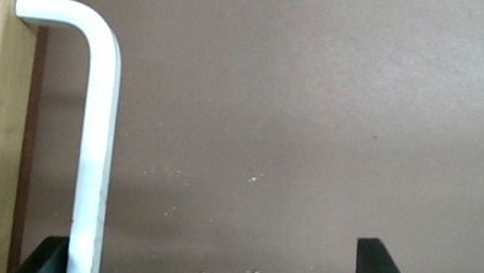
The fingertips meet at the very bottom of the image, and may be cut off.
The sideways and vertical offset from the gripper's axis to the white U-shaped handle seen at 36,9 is 0.052 m to the left and 0.086 m up.
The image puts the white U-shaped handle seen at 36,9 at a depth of 0.141 m.
